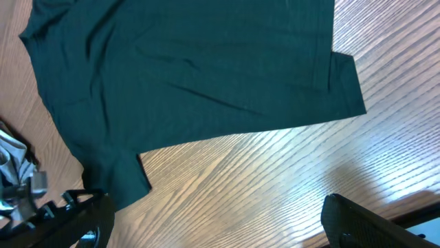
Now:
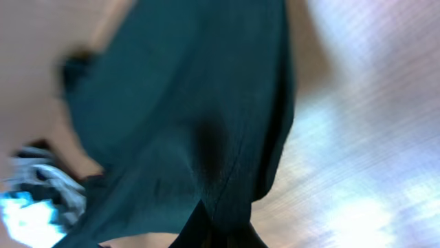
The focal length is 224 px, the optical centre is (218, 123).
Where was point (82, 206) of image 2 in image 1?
[23, 158]
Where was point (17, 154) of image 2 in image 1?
out of view
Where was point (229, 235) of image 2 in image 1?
on the gripper
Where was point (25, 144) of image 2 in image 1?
out of view
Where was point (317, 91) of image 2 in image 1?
out of view
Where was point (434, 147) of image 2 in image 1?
[335, 17]
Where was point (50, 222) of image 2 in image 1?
out of view
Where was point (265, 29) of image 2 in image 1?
out of view
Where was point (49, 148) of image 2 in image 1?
out of view
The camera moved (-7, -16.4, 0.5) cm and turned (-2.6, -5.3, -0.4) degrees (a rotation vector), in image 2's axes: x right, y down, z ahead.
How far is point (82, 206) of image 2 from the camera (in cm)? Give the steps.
In image 1: (23, 158)
Lens distortion: small
Without the rotation = (23, 158) rotated by (2.6, 5.3, 0.4) degrees = (58, 144)
Disparity in y = 144 - 206 = -62 px
Pixels from centre = 144 - 123 = 21 px
Depth = (focal length · move down - pixels from centre · move ahead) / disparity = (224 · (-16.4) - 21 · 0.5) / (-62) = (-3673.6 - 10.5) / (-62) = -3684.1 / (-62) = 59.4 cm
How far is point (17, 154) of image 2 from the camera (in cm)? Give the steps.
In image 1: out of view, so can't triangulate
Depth by eye ≈ 61.0 cm
